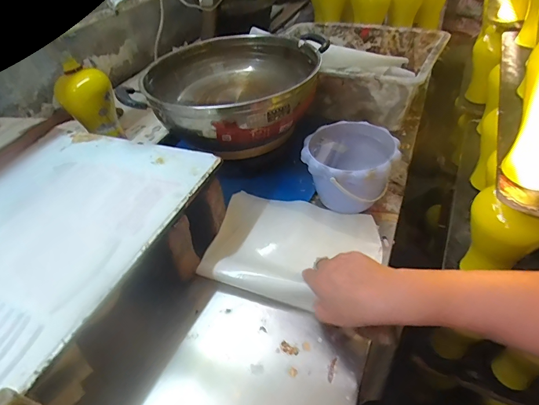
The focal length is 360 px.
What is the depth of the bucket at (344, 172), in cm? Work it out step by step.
Opposite edges: (300, 157), (400, 156)
True size ≈ 17.9 cm
Apparent size = √((400 - 300)² + (157 - 156)²) = 100 px
Distance = focal length × true size / apparent size = 360 × 17.9 / 100 = 64.4 cm
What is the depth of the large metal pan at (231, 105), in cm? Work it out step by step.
Opposite edges: (115, 94), (315, 94)
True size ≈ 39.8 cm
Apparent size = 315 - 115 = 200 px
Distance = focal length × true size / apparent size = 360 × 39.8 / 200 = 71.6 cm
